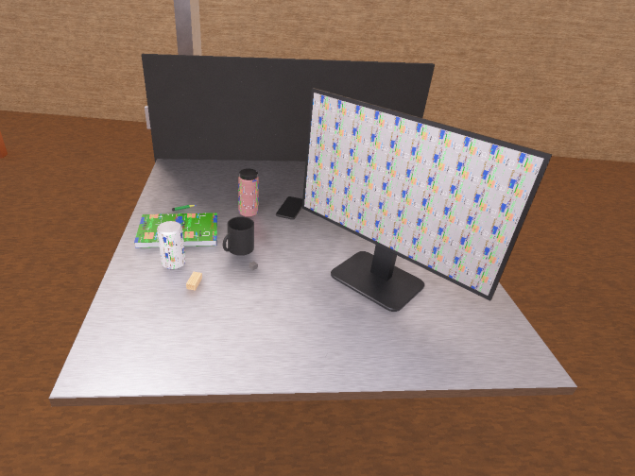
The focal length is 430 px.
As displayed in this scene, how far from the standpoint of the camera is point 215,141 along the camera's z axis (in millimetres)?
1754

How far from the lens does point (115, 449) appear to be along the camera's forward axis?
149.4cm

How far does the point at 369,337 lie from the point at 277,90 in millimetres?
1079

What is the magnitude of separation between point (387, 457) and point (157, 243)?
1.132 m

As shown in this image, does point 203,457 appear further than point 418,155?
Yes

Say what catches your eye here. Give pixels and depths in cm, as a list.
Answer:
- monitor (416, 196): 102.6 cm
- phone (290, 208): 149.1 cm
- can (171, 245): 111.5 cm
- book (193, 229): 130.7 cm

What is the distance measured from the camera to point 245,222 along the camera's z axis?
127.2 centimetres

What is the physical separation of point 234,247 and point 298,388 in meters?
0.492

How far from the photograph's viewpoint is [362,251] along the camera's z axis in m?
1.305

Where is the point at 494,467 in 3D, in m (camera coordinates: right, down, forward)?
(0.638, 0.830, 1.618)

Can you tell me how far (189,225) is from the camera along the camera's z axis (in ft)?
4.339

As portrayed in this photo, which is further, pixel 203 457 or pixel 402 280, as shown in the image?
pixel 203 457

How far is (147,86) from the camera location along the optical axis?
1598 mm

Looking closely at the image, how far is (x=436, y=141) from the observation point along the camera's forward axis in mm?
943

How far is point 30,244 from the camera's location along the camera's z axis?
95.85 inches

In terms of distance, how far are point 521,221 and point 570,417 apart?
1.356 metres

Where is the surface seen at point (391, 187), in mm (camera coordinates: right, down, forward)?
(177, -122, 1059)

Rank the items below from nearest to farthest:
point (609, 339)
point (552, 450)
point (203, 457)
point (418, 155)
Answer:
point (418, 155) → point (203, 457) → point (552, 450) → point (609, 339)
